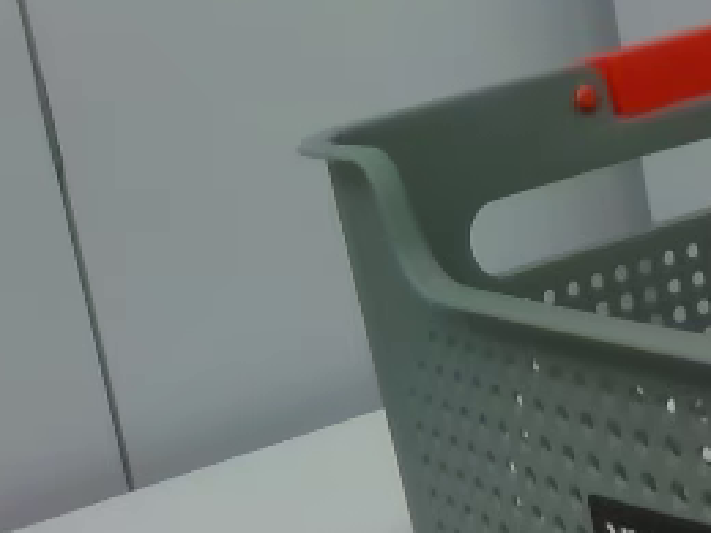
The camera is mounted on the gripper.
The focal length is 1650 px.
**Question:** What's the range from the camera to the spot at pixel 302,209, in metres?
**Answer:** It's 0.927 m away.

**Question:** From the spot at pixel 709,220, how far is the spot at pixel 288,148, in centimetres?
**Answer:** Approximately 35.6 cm.

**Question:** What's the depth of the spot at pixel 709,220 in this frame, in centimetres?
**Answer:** Around 60.6 cm.

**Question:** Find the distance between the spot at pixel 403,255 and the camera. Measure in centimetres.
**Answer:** 45.4 cm from the camera.

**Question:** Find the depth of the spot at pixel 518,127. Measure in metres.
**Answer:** It's roughly 0.570 m from the lens.

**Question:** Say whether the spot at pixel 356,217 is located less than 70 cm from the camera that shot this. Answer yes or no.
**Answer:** Yes

